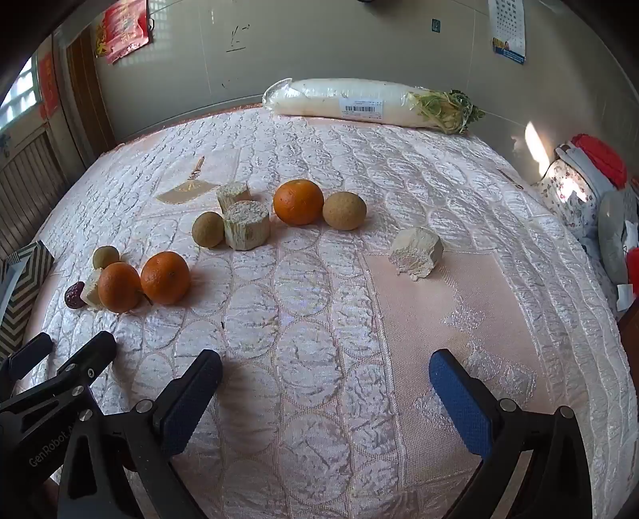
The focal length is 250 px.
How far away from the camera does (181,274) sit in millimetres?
124

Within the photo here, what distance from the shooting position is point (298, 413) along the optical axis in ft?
0.32

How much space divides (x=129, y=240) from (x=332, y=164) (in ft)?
0.68

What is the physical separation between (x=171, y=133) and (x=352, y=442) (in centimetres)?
53.7

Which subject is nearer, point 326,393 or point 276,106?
point 326,393

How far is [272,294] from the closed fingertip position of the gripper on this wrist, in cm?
4.2

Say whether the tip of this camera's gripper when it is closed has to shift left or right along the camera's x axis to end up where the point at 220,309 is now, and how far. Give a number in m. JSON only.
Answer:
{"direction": "left", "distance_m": 0.057}

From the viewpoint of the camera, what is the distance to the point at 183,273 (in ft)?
0.41

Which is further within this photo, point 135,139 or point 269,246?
point 135,139

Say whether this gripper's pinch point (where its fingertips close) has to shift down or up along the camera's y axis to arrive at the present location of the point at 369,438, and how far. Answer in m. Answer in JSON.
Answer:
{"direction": "down", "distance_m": 0.030}

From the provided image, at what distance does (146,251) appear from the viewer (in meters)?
0.16

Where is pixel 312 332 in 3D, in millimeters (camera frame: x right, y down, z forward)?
(-4, 24, 121)

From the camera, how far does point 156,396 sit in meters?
0.10

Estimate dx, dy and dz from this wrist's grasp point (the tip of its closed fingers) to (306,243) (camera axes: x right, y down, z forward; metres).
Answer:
(-0.011, -0.063, 0.029)

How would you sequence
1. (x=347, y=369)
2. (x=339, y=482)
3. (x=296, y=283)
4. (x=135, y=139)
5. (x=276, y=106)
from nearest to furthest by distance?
(x=339, y=482) → (x=347, y=369) → (x=296, y=283) → (x=276, y=106) → (x=135, y=139)

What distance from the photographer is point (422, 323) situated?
0.12 metres

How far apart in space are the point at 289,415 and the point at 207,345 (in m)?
0.06

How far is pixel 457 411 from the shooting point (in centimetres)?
7.4

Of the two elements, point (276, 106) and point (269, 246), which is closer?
point (269, 246)

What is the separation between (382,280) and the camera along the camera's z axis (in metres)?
0.14

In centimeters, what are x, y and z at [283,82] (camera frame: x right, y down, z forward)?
(-5.8, -31.4, 28.5)

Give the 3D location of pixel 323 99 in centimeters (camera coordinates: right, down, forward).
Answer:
(0.4, -26.1, 27.8)

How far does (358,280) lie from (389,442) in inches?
3.46

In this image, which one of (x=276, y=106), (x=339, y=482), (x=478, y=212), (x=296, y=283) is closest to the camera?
(x=339, y=482)

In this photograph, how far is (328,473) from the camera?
0.265ft
